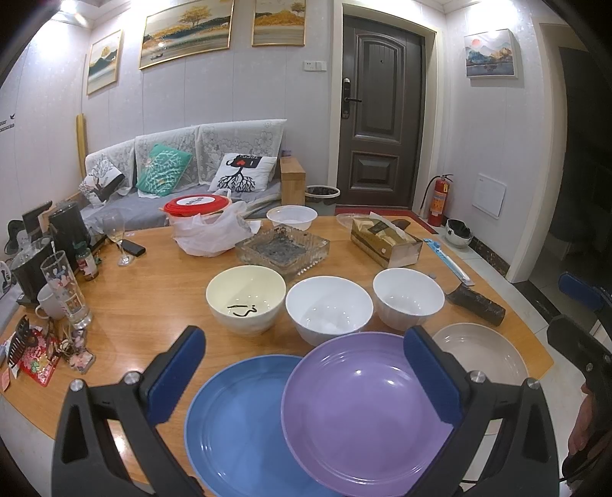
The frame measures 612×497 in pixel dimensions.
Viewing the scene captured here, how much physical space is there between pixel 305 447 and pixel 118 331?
36.0 cm

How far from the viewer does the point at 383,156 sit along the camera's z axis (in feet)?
6.586

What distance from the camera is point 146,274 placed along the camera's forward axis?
44.9 cm

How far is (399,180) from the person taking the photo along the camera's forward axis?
215.2 cm

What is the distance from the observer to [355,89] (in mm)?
1639

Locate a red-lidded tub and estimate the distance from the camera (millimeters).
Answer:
[202,222], 478 millimeters

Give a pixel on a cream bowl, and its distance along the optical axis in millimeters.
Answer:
(246, 298), 384 millimeters

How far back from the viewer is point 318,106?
5.049 feet

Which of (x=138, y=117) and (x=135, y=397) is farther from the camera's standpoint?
(x=138, y=117)

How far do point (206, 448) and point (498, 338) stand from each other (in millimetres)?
447

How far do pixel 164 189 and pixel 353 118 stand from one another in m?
1.660

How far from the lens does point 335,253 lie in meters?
0.548

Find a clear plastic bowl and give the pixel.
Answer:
(292, 218)

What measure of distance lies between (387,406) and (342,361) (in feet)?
0.248

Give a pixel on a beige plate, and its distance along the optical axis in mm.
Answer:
[482, 356], 274 mm

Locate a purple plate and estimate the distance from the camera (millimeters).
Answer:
[363,413], 203 millimeters

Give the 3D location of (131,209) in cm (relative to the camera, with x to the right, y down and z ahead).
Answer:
(-110.9, -31.2, 117.6)

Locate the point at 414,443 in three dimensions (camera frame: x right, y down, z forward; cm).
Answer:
(11.1, 18.8, 16.2)

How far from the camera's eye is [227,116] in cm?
147.4

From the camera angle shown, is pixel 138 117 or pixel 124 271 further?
pixel 138 117

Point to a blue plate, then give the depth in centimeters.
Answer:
[237, 424], 20.8 centimeters

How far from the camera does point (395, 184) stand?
2.170 meters

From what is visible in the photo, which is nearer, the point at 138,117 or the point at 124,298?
the point at 124,298
